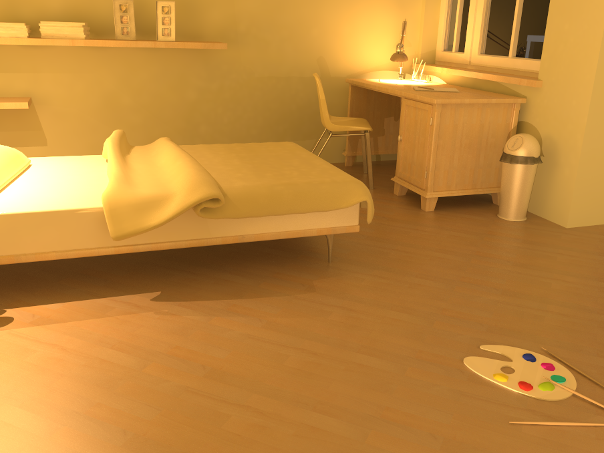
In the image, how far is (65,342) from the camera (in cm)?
216

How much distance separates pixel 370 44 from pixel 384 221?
6.46 ft

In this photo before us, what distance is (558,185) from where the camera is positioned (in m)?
3.63

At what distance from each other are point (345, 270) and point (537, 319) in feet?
2.96

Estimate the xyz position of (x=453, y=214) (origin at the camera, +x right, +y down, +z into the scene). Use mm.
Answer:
(974, -75, 3790)

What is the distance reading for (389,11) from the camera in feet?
16.0

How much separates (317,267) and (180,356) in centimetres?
98

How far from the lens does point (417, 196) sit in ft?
13.7

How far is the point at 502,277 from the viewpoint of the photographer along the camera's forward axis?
2834 millimetres

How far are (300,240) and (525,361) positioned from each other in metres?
1.47

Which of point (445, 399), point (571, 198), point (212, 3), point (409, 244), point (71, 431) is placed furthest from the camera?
point (212, 3)

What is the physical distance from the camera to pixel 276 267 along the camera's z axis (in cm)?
288

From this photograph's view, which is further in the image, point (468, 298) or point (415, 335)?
point (468, 298)

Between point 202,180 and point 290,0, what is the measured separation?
8.52 ft

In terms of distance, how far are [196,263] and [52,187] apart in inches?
28.9

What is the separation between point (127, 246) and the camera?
254 centimetres

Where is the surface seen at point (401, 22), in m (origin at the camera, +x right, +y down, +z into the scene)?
(0.83, -1.70, 4.95)

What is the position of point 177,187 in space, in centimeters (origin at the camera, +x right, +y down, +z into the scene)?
(-54, -17, 258)

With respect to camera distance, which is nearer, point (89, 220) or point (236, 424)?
point (236, 424)

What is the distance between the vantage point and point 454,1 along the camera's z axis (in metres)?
4.78

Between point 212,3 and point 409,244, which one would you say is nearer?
point 409,244

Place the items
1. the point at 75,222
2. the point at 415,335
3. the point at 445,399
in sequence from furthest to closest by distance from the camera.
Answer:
1. the point at 75,222
2. the point at 415,335
3. the point at 445,399

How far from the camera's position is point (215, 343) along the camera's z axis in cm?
218
